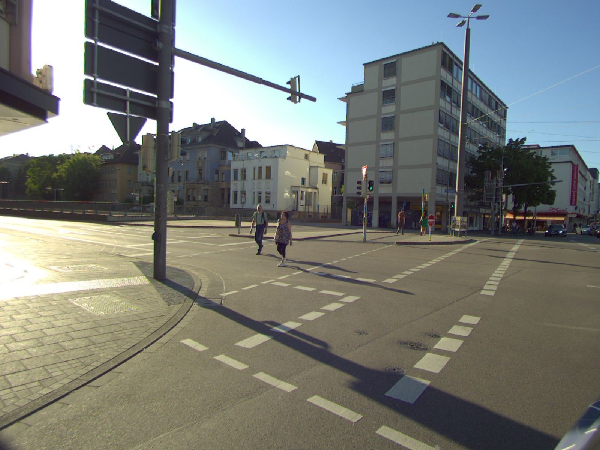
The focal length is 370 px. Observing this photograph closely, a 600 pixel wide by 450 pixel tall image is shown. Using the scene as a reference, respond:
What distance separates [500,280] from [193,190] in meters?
64.9

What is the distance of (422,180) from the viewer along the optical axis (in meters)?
40.8

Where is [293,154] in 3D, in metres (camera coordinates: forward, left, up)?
(58.92, 1.06, 10.82)

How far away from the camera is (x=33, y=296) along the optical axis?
243 inches

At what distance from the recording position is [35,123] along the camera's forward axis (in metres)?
8.29

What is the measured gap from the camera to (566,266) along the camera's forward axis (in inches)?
447

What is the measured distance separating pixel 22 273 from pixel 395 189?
39.3 m

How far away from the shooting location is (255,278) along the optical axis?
8737mm

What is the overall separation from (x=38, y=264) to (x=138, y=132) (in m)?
4.35

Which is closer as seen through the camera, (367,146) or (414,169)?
(414,169)

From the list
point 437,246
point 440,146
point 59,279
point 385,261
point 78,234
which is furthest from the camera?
point 440,146

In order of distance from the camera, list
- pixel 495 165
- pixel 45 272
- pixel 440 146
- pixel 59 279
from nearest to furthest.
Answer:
pixel 59 279 < pixel 45 272 < pixel 440 146 < pixel 495 165

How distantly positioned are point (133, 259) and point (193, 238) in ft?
23.6

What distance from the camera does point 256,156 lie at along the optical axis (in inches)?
2269

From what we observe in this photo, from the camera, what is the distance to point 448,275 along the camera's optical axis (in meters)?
9.45

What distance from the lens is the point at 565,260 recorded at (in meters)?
13.1

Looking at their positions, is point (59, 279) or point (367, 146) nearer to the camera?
point (59, 279)

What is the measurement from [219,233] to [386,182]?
26682 millimetres

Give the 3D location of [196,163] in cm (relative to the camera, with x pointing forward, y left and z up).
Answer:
(7065, 1967, 1122)

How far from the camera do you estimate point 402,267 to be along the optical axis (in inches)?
411

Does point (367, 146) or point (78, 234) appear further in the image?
point (367, 146)

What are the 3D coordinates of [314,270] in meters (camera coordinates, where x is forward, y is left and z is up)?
(9.85, -0.40, -1.15)

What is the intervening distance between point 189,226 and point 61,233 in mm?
9030
